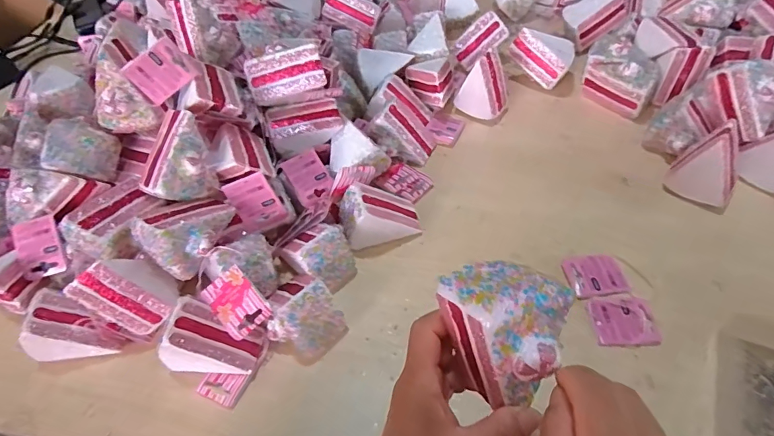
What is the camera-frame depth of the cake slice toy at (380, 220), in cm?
50.3
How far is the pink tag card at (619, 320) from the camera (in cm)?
44.2
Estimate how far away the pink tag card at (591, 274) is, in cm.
47.2
